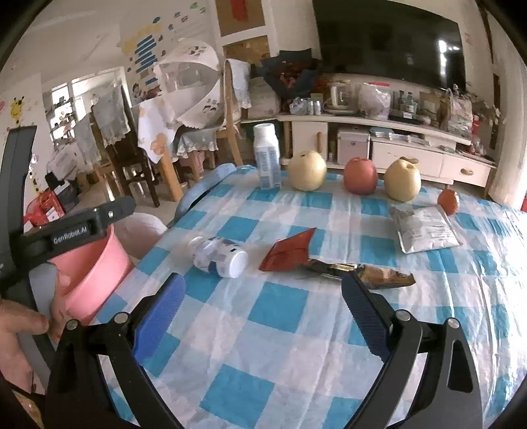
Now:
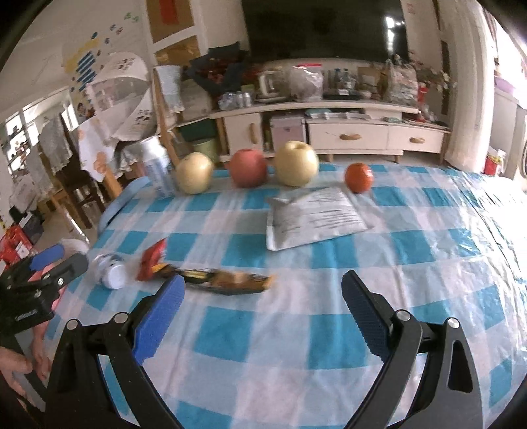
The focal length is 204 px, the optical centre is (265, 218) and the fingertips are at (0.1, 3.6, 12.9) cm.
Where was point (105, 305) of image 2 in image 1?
[212, 295]
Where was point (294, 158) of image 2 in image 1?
[408, 176]
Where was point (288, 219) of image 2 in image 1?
[412, 228]
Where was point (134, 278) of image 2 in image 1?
[255, 267]
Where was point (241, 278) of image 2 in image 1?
[388, 274]
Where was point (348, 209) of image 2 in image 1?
[446, 227]
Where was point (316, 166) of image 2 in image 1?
[419, 187]
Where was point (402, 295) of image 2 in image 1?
[484, 296]
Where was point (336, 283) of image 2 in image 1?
[447, 284]
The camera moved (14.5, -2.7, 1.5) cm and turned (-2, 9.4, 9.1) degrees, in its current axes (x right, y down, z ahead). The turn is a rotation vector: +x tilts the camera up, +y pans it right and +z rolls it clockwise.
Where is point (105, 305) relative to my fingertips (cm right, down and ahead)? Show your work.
Match in image 1: (212, 295)
Lens distortion: too large to triangulate
Depth by eye ≈ 20.6 cm
Right of the camera ≈ -23.1 cm
Down from the camera ≈ 12.6 cm
From the fingertips = (right, down, depth) - fingertips = (-23.1, 12.6, 20.6) - (0.1, 3.6, 12.9) = (-23.2, 9.0, 7.7) cm
Between the fingers? no
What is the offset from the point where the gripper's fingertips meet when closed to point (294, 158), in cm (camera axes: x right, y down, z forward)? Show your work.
Match in image 1: (408, 176)
Lens distortion: too large to triangulate
Depth by eye ≈ 31.8 cm
Right of the camera ≈ 4.8 cm
Down from the camera ≈ -9.7 cm
From the fingertips = (right, down, depth) - fingertips = (4.8, -9.7, 31.8) - (0.1, 3.6, 12.9) = (4.7, -13.3, 18.9) cm
Between the fingers? no
